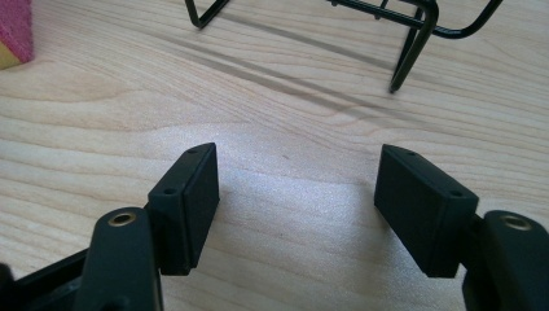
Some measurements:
Judge whether the spot at pixel (434, 213) lies more than 10 cm away from the camera. Return a boolean.
False
How far is it from the spot at pixel (102, 162) over to the spot at pixel (198, 283)? Reply in plain English.
The estimated distance from the spot at pixel (198, 283) to the spot at pixel (102, 162) is 6.3 cm.
Compare the depth of the spot at pixel (198, 220) and the spot at pixel (118, 174); which is closer to the camera? Reply in plain English.
Comparing how far the spot at pixel (198, 220) and the spot at pixel (118, 174) are from the camera, the nearer is the spot at pixel (198, 220).
Tell me how far into the scene the spot at pixel (304, 223) sits, measured from the camera. Reply in plain English.
Seen from the camera, the spot at pixel (304, 223) lies at a depth of 10.2 cm.
Give me the depth of the spot at pixel (198, 283). Reply in plain English.
Measured from the camera, the spot at pixel (198, 283) is 9.3 cm away.
Depth reading at the spot at pixel (341, 109)? Reply in plain English.
The spot at pixel (341, 109) has a depth from the camera of 12.7 cm.
